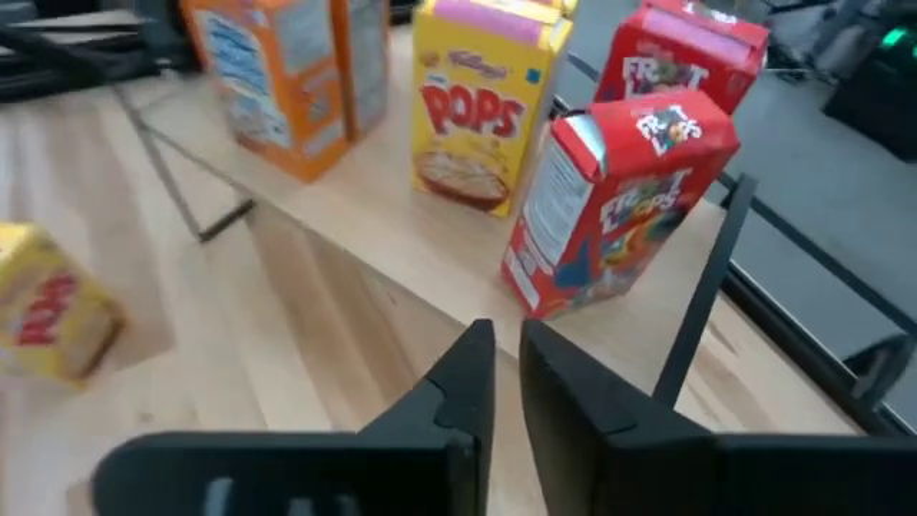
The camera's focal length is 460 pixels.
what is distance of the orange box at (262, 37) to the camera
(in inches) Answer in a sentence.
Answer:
The orange box at (262, 37) lies at roughly 9in from the camera.
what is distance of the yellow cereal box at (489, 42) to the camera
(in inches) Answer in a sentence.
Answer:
The yellow cereal box at (489, 42) lies at roughly 9in from the camera.
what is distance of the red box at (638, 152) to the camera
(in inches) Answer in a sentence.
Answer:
The red box at (638, 152) lies at roughly 7in from the camera.
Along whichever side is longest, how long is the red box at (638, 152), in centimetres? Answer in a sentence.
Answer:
The length of the red box at (638, 152) is about 13cm.
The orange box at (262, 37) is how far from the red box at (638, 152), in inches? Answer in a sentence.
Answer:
The distance of the red box at (638, 152) from the orange box at (262, 37) is about 8in.
